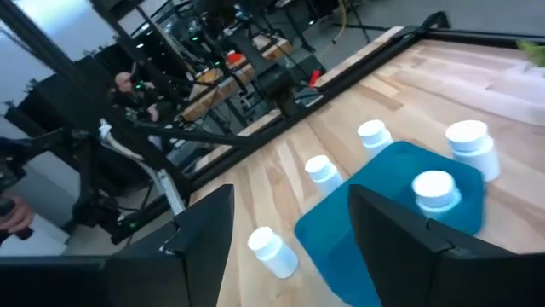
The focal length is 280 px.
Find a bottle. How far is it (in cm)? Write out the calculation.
Pixel: (275, 254)
Edge pixels: (253, 232), (293, 272)
Apparent span = sqrt((293 - 253)**2 + (272 - 232)**2) = 57 px
Real span ~ 8.0 cm
Distance from the camera = focal length * real span / apparent span = 280 * 8.0 / 57 = 39.3 cm
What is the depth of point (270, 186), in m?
0.58
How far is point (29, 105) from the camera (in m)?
3.15
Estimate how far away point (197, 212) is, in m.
0.08
